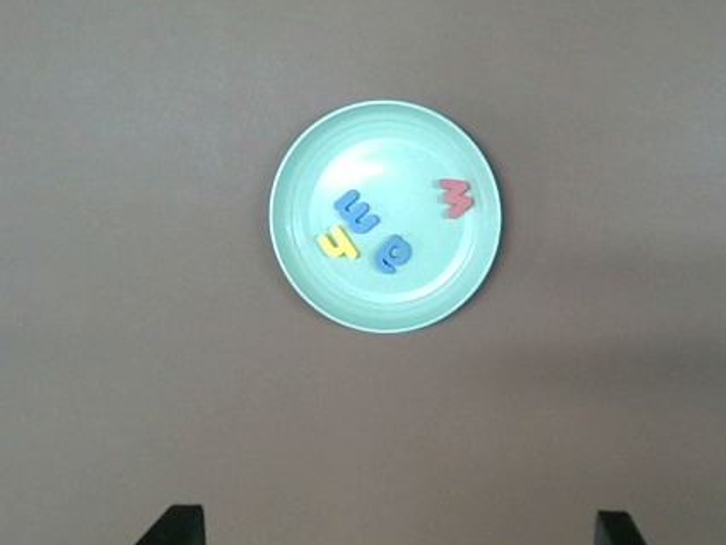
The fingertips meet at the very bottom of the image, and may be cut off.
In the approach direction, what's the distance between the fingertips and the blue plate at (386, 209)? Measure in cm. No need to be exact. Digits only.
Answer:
43
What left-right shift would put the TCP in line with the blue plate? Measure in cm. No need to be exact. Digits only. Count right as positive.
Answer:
-4
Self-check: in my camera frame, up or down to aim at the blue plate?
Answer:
up
